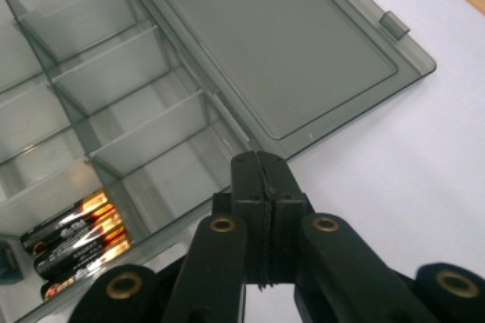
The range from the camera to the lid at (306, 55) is 20.6 cm.
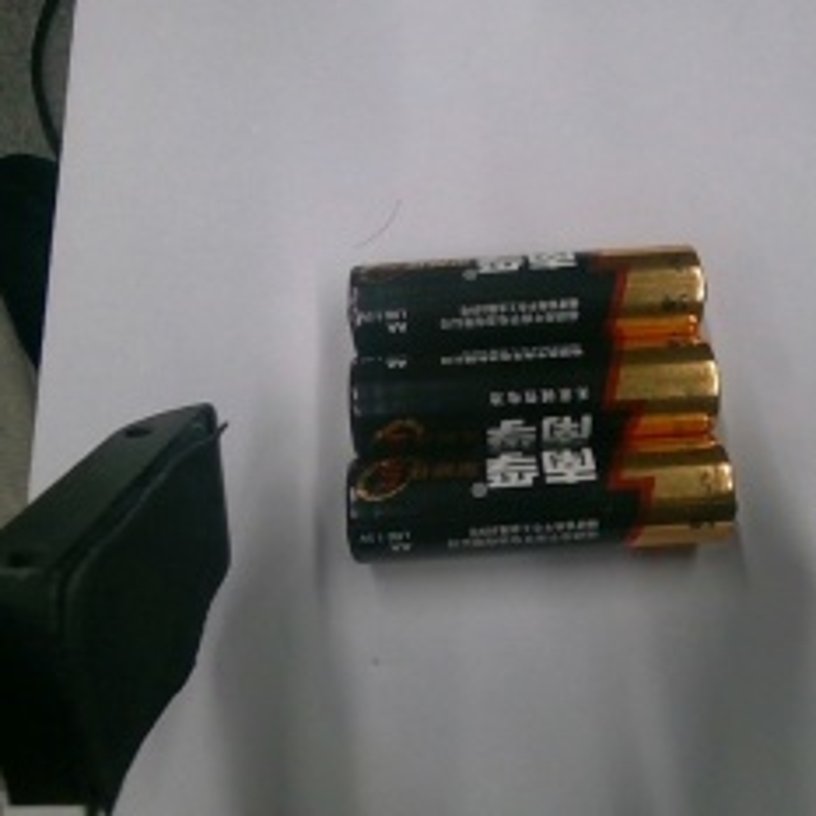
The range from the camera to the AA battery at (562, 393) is 9.9 cm.
